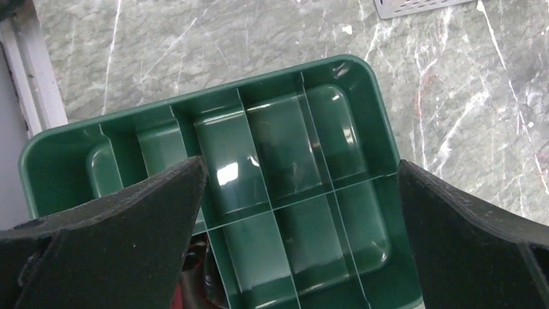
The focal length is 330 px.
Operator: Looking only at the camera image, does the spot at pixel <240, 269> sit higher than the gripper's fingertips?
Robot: no
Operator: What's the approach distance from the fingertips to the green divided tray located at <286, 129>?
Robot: 15.4 cm
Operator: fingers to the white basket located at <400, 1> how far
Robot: 26.5 cm
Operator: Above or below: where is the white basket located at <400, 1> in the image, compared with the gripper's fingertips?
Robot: above
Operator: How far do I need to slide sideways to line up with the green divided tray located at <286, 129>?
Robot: left: 2.6 cm
